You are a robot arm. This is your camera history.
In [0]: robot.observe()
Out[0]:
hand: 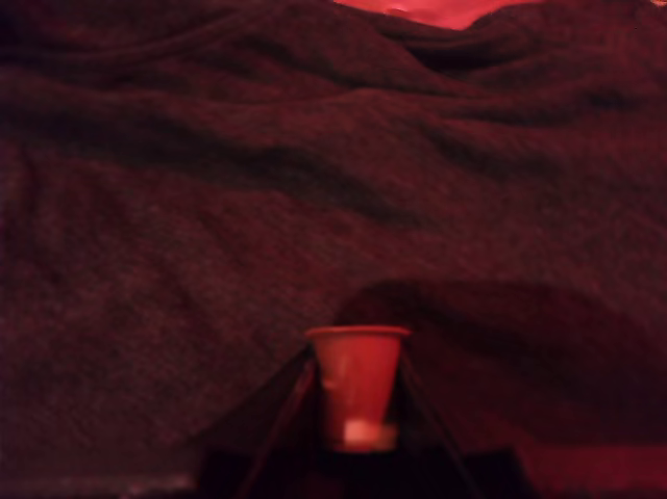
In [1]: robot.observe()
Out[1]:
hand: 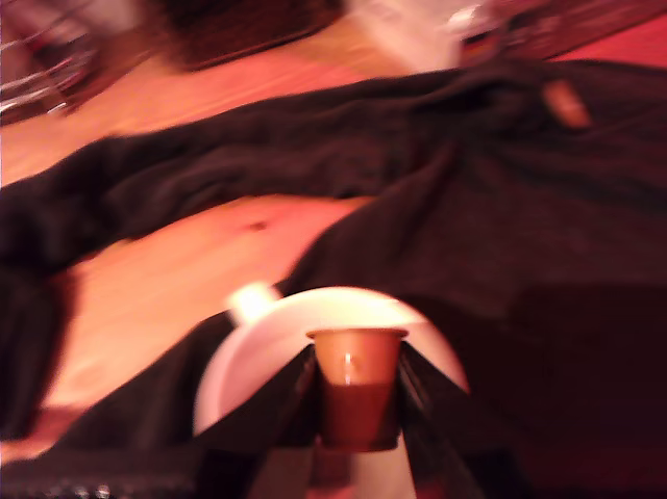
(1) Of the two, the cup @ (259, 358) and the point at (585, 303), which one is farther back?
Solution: point at (585, 303)
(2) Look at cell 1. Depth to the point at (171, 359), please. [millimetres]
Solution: 230
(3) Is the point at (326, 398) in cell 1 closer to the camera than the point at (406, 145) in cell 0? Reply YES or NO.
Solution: YES
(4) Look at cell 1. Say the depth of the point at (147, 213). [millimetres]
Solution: 287
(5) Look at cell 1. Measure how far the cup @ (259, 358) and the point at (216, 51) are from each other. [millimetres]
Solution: 295
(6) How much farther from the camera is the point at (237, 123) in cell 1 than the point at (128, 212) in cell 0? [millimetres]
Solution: 159
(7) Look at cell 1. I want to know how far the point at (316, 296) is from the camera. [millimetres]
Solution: 172
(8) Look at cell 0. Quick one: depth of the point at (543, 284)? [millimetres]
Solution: 153
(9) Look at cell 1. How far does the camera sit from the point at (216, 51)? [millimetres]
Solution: 377
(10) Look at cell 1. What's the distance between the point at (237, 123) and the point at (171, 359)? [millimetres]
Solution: 164
